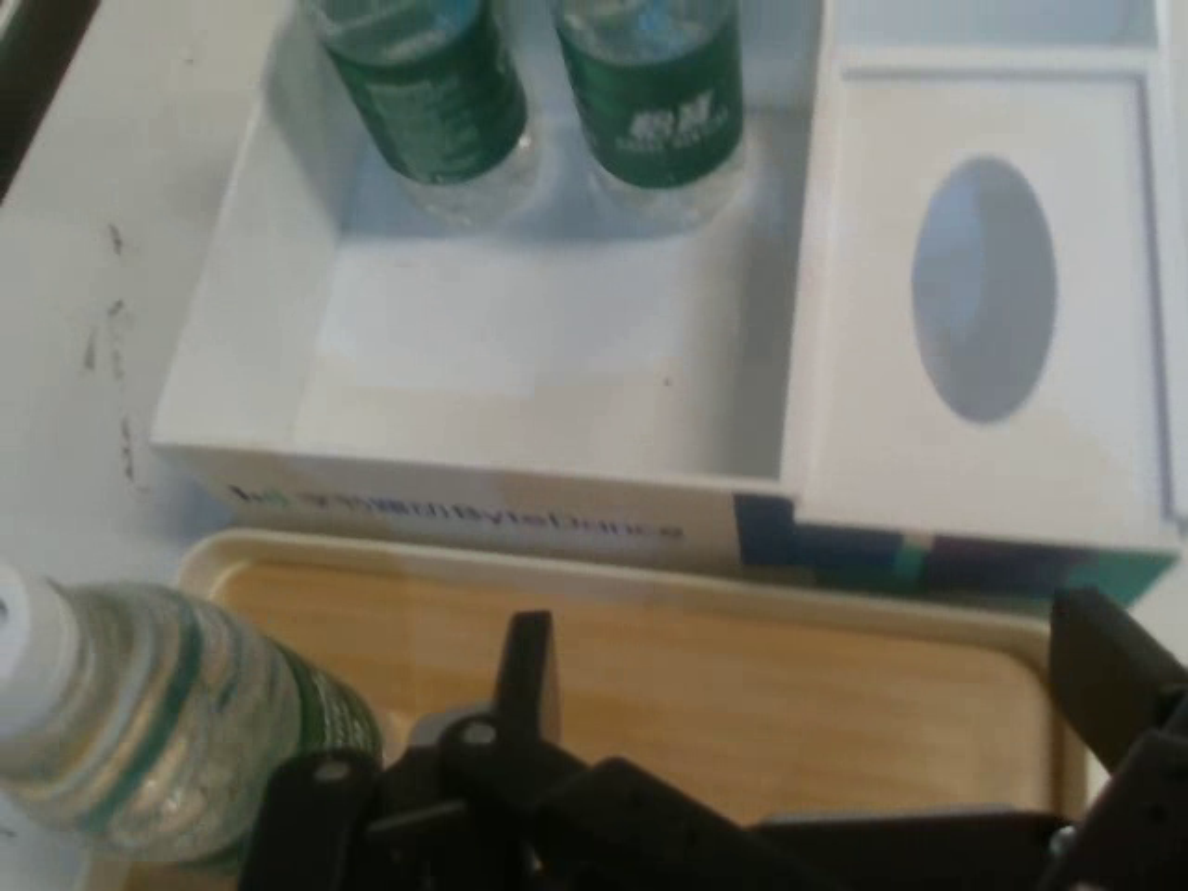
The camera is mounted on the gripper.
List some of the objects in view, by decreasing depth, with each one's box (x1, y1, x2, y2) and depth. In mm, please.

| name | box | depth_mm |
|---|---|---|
| green label water bottle | [304, 0, 536, 223] | 380 |
| green label water bottle | [553, 0, 744, 223] | 361 |
| wooden tray | [178, 533, 1086, 822] | 361 |
| white storage box | [154, 0, 1188, 598] | 327 |
| green label water bottle | [0, 562, 384, 872] | 229 |

